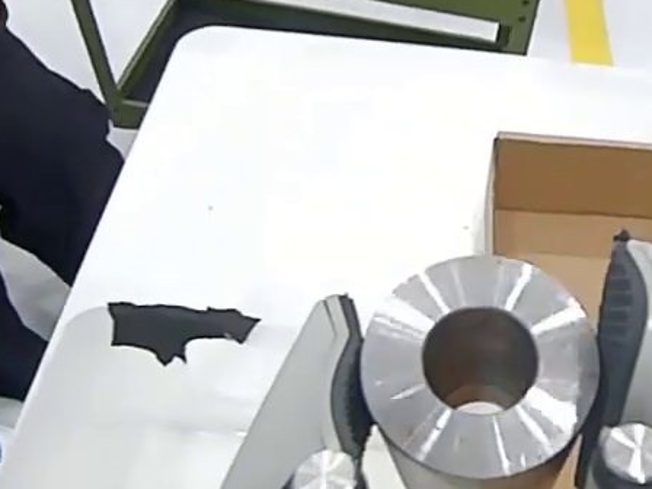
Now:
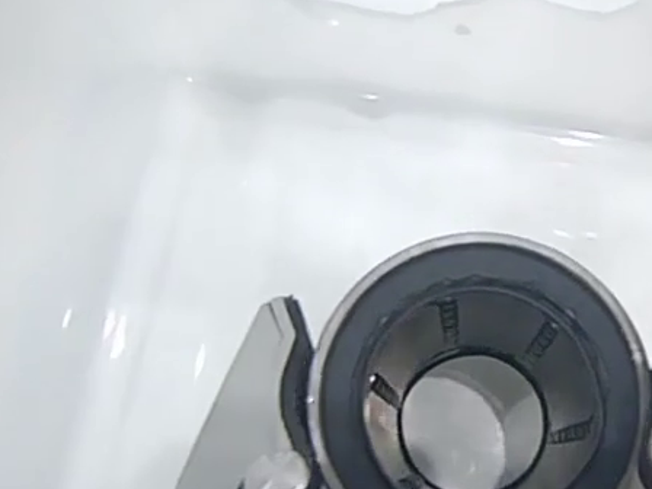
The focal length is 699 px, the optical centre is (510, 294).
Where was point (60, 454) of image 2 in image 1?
out of view
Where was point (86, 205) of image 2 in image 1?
[100, 488]
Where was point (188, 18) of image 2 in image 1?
[161, 401]
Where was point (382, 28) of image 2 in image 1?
[248, 405]
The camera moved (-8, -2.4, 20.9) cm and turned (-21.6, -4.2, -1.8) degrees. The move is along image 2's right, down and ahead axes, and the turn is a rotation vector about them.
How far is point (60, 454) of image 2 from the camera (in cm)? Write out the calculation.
In image 1: out of view, so can't triangulate
Estimated depth ≈ 15.8 cm
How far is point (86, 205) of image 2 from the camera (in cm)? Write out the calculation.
In image 1: (100, 488)
Lens distortion: too large to triangulate
Estimated depth ≈ 16.8 cm
